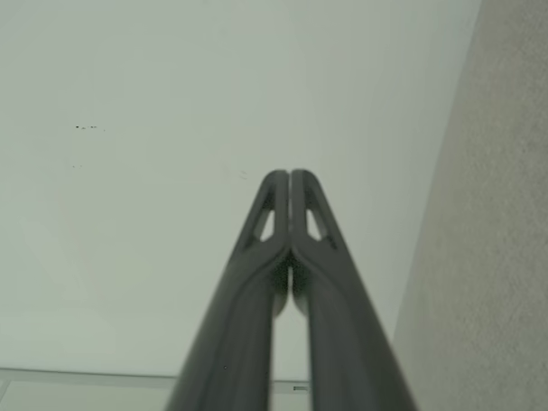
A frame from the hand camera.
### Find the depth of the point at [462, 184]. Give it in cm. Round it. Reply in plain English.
The point at [462, 184] appears at a camera distance of 35 cm.

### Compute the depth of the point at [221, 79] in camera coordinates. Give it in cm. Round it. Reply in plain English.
In this image, the depth of the point at [221, 79] is roughly 54 cm.

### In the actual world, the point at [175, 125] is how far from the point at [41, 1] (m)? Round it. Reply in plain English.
The distance of the point at [175, 125] from the point at [41, 1] is about 0.21 m.

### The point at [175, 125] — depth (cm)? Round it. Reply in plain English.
Along the camera's viewing axis, the point at [175, 125] is 58 cm out.

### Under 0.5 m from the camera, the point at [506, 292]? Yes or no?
yes

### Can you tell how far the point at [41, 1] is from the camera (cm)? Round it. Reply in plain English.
The distance from the camera to the point at [41, 1] is 50 cm.

